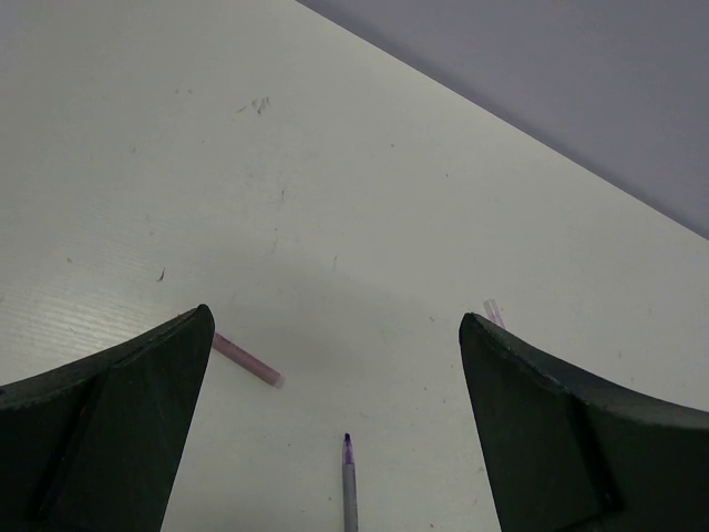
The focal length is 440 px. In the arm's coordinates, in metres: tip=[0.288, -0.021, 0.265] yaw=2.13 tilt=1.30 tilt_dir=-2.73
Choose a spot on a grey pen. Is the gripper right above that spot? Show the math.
Grey pen: pixel (348, 457)
Going straight down, the gripper lands at: (211, 390)
Gap right in the picture ~ 0.127 m
Gap up in the picture ~ -0.052 m
Picture right, in the arm's axes = (cos(yaw), sin(yaw)) = (cos(2.13), sin(2.13)) = (-0.531, 0.848)
Picture up, in the arm's axes = (-sin(yaw), cos(yaw)) = (-0.848, -0.531)
Move = gap right * picture right + gap up * picture up = 0.127 * (-0.531, 0.848) + (-0.052) * (-0.848, -0.531) = (-0.023, 0.135) m
Target = tip + move = (0.288, -0.021) + (-0.023, 0.135) = (0.265, 0.114) m
Length of the move = sqrt((-0.023)**2 + 0.135**2) = 0.137 m
Lined up (within 0.02 m)? 0.137 >= 0.02, so no
